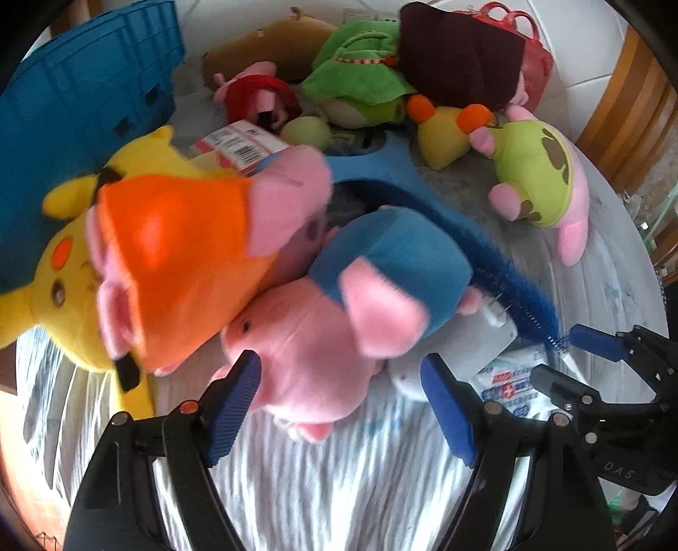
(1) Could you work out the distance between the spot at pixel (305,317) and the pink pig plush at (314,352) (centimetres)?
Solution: The distance is about 2.0 cm.
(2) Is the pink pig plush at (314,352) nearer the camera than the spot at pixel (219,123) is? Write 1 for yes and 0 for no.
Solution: 1
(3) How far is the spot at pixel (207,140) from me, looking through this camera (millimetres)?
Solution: Somewhere near 251 mm.
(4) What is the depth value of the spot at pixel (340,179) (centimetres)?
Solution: Maybe 23.7 cm.
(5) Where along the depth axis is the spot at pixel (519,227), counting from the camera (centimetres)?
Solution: Its depth is about 27.4 cm.
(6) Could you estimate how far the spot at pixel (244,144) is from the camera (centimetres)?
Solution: That's 24.4 cm.
